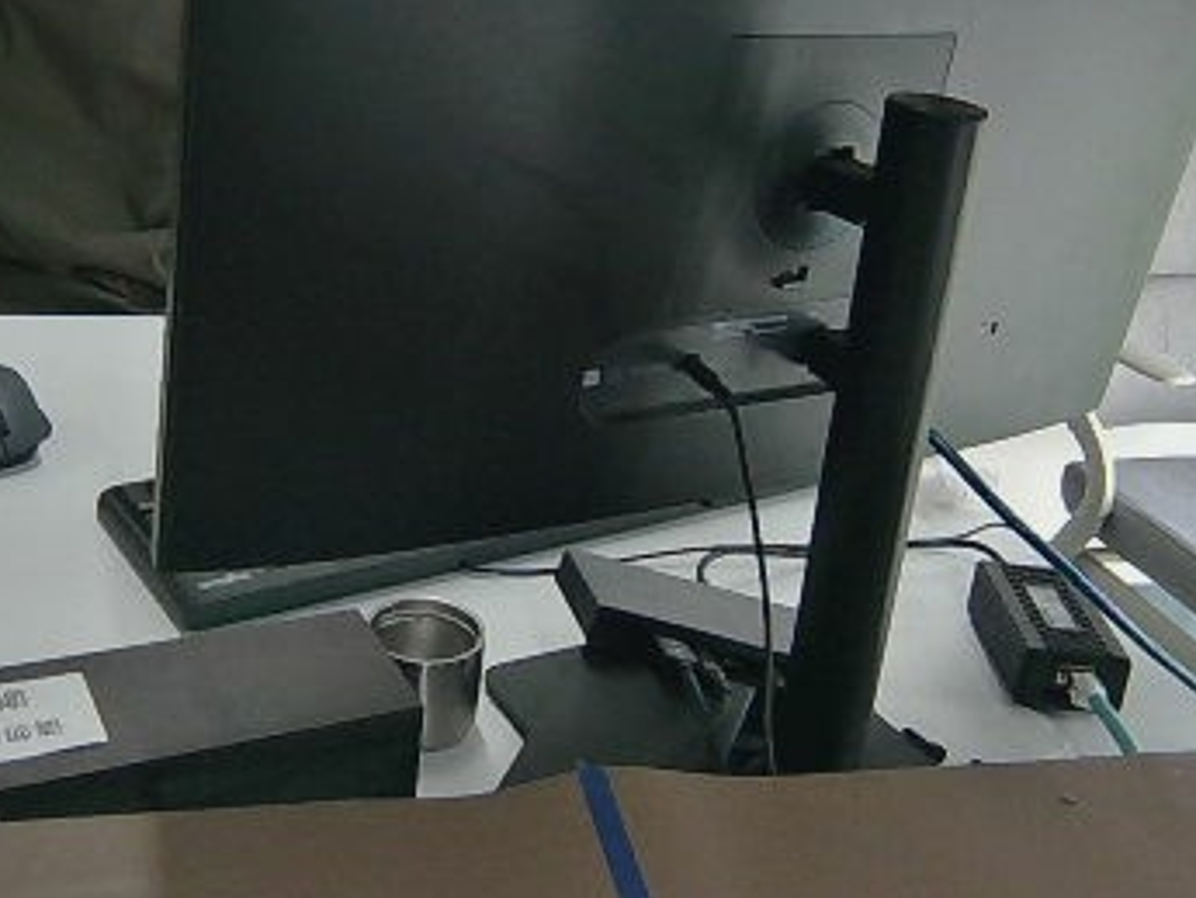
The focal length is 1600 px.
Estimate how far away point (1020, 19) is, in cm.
68.4
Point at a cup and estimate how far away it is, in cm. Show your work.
Position in the image: (431, 639)
Edge pixels: (416, 601), (468, 729)
Size in pixels = sqrt((468 - 416)**2 + (729 - 601)**2) = 138 px
True size ~ 6.6 cm
Depth = focal length * true size / size in pixels = 1600 * 6.6 / 138 = 76.5 cm
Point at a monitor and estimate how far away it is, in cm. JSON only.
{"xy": [546, 5], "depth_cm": 57.3}
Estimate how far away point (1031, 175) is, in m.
0.735
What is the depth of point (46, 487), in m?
0.945
